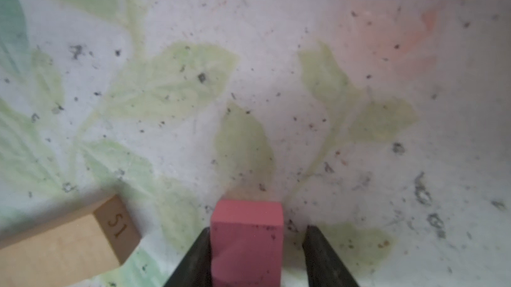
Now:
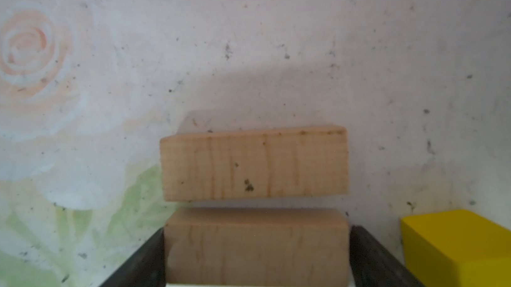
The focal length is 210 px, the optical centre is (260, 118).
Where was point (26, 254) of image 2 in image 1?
out of view
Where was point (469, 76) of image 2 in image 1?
out of view
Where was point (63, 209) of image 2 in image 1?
out of view
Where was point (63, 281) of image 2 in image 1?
out of view
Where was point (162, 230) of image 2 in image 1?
on the gripper
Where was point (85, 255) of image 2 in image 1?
out of view
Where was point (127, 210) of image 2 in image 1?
out of view
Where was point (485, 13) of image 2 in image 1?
out of view
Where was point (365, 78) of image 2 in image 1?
out of view
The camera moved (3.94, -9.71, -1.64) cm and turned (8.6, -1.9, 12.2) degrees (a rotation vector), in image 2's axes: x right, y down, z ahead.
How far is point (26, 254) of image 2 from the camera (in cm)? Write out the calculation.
Match in image 1: out of view, so can't triangulate
Depth by eye: about 10.5 cm
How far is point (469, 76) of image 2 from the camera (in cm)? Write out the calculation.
Match in image 1: out of view, so can't triangulate
Depth by eye: about 9.2 cm
